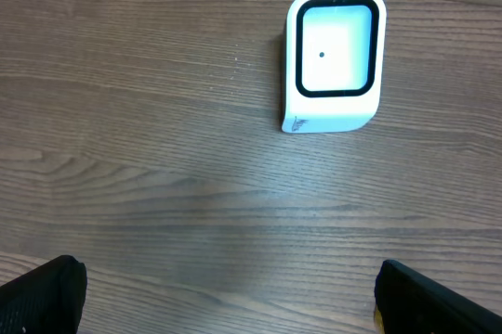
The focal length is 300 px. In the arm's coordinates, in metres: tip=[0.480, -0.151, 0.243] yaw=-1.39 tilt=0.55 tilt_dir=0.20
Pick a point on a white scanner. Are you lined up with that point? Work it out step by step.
White scanner: pixel (335, 28)
Spot straight below the gripper: (229, 218)
Gap right in the picture ≈ 0.092 m
Gap up in the picture ≈ 0.174 m
Picture right, in the arm's axes = (cos(yaw), sin(yaw)) = (cos(-1.39), sin(-1.39)) = (0.180, -0.984)
Picture up, in the arm's axes = (-sin(yaw), cos(yaw)) = (0.984, 0.180)
Move = gap right × picture right + gap up × picture up = 0.092 × (0.180, -0.984) + 0.174 × (0.984, 0.180) = (0.188, -0.059) m
Target = tip + move = (0.480, -0.151) + (0.188, -0.059) = (0.668, -0.210) m
Length of the move = √(0.188² + (-0.059)²) = 0.197 m
Lined up (within 0.02 m)? 0.197 ≥ 0.02, so no
